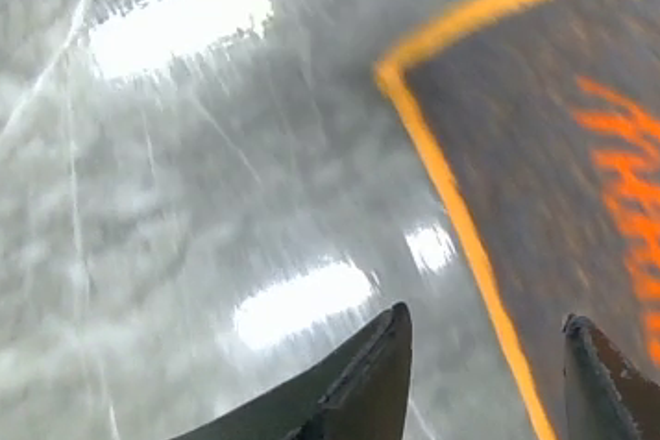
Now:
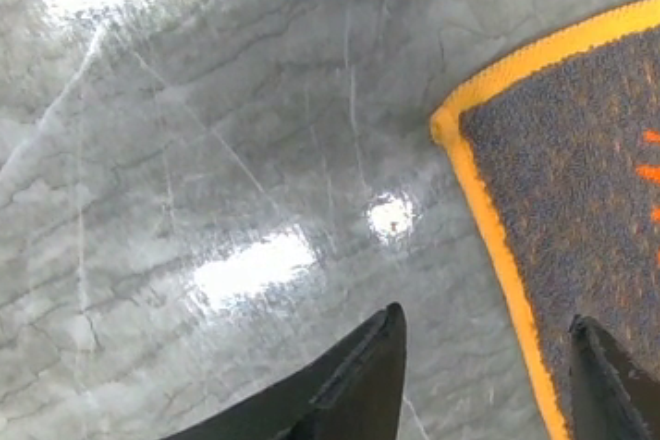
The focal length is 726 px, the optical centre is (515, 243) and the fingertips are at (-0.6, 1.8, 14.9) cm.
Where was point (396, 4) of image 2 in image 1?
out of view
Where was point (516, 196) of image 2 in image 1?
[463, 146]
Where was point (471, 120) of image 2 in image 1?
[415, 75]
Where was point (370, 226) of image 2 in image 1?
[331, 176]
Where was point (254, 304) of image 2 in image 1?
[230, 250]
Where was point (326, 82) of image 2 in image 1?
[283, 45]
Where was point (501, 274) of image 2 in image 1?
[455, 220]
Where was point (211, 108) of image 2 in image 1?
[183, 70]
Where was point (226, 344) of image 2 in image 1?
[207, 288]
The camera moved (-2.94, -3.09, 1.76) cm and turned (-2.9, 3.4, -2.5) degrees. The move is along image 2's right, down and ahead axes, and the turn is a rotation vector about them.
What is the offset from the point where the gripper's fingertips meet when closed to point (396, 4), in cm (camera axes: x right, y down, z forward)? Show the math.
Match in image 1: out of view, so can't triangulate
Depth ≈ 18.7 cm
Right of the camera = (x - centre x) · depth / focal length = (396 - 515) · 18.7 / 726 = -3.1 cm
Down from the camera = (y - centre y) · depth / focal length = (4 - 243) · 18.7 / 726 = -6.2 cm
Offset = (right, down, depth) - fingertips = (-3.1, -6.2, 18.7) - (-0.6, 1.8, 14.9) = (-2.5, -8.0, 3.8) cm
Between the fingers? no
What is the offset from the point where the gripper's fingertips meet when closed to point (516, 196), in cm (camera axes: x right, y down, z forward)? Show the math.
Match in image 1: (463, 146)
Lens distortion: small
Without the rotation = (463, 146) rotated by (2.9, -3.4, 2.5) degrees = (424, 104)
Parallax in x = 424 - 516 = -92 px
Pixels from centre = 424 - 515 = -91 px
Depth = (focal length · move right - pixels from centre · move ahead) / parallax = (726 · (-2.94) - (-91) · 1.76) / (-92) = (-2134.44 - (-160.16)) / (-92) = -1974.28 / (-92) = 21.5 cm
Right of the camera = (x - centre x) · depth / focal length = (516 - 515) · 21.5 / 726 = 0.0 cm
Down from the camera = (y - centre y) · depth / focal length = (196 - 243) · 21.5 / 726 = -1.4 cm
Offset = (right, down, depth) - fingertips = (0.0, -1.4, 21.5) - (-0.6, 1.8, 14.9) = (0.6, -3.2, 6.6) cm
Between the fingers? no
